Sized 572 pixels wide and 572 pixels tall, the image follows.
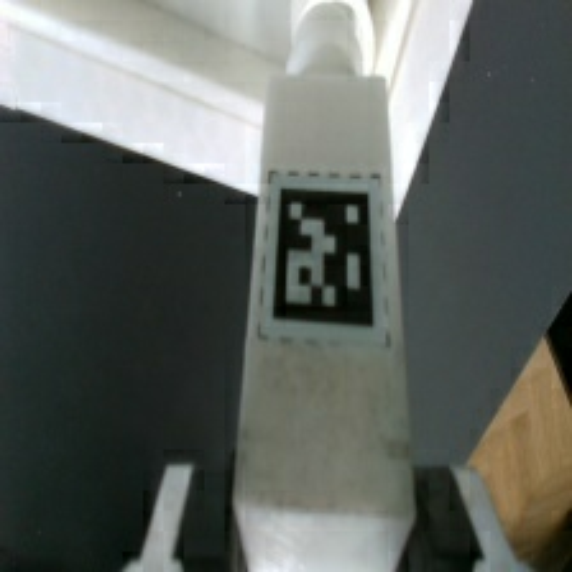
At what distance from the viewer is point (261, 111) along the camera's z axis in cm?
17.9

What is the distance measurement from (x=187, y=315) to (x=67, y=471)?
0.146 meters

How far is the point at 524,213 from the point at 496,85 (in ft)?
0.189

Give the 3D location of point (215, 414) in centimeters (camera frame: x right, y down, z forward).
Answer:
(-5.6, 5.6, 30.1)

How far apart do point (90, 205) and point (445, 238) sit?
0.672ft

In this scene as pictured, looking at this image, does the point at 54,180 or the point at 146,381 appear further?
the point at 146,381

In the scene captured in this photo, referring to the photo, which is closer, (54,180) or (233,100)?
(233,100)

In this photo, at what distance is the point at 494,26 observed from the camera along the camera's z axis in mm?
194

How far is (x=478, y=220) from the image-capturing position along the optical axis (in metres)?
0.240

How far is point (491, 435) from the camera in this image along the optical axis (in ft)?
5.649

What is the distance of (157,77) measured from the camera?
0.170 meters

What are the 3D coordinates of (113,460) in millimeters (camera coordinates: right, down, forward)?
(-139, 79, 319)

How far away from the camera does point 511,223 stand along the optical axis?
0.242 metres

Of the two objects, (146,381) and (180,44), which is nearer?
(180,44)

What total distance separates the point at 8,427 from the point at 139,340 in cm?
11.7

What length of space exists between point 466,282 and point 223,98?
0.170 meters

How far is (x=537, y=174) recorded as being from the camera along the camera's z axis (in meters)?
0.229

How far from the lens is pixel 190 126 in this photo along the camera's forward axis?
0.178m

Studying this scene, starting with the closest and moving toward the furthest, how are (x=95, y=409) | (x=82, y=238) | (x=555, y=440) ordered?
(x=82, y=238) < (x=95, y=409) < (x=555, y=440)

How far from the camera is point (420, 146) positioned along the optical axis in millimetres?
181

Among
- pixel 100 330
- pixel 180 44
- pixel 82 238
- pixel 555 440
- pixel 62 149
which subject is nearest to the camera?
pixel 180 44

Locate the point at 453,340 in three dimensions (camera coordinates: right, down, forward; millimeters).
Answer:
(113, 23, 281)

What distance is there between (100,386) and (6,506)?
0.136 m
